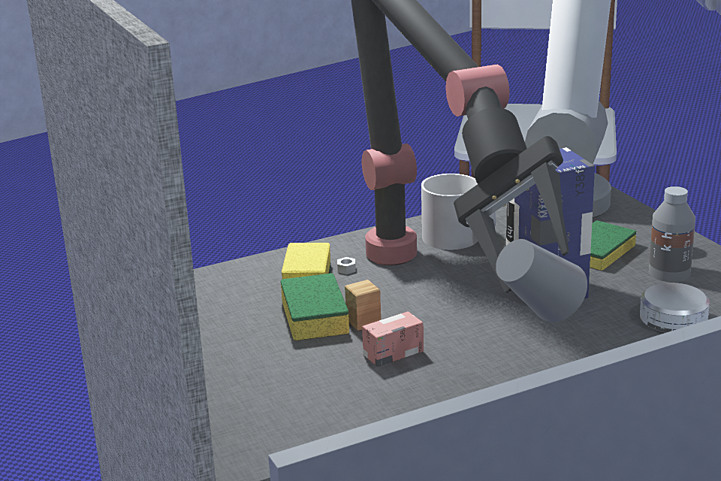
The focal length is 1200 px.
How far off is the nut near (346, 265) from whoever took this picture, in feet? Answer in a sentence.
It's 5.6 feet away.

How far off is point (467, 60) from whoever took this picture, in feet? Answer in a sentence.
It's 5.0 feet away.

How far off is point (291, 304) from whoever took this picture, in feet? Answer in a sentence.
It's 5.1 feet away.

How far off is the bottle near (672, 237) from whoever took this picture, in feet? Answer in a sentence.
It's 5.3 feet away.

